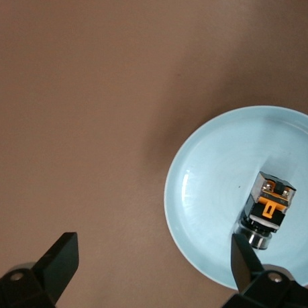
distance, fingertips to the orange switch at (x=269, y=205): 11.9 centimetres
